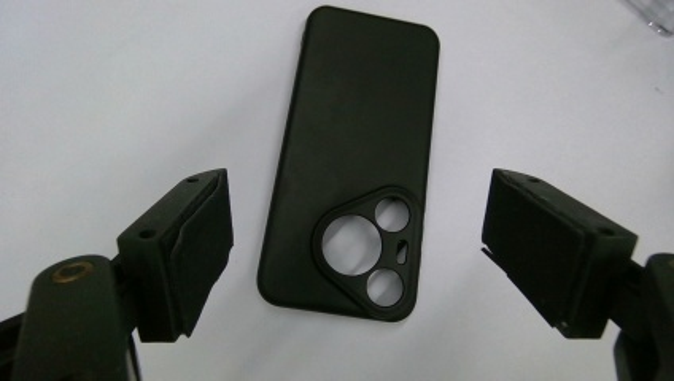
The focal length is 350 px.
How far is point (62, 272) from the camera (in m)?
0.06
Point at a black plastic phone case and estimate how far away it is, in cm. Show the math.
Pixel: (356, 138)
Opposite edges: (281, 152), (427, 177)
Size in pixels = √((427 − 281)² + (177 − 152)²) = 148 px
Actual size ≈ 7.7 cm
Depth = focal length × actual size ÷ size in pixels = 350 × 7.7 ÷ 148 = 18.2 cm
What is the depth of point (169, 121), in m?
0.18
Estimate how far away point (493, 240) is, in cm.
10.0
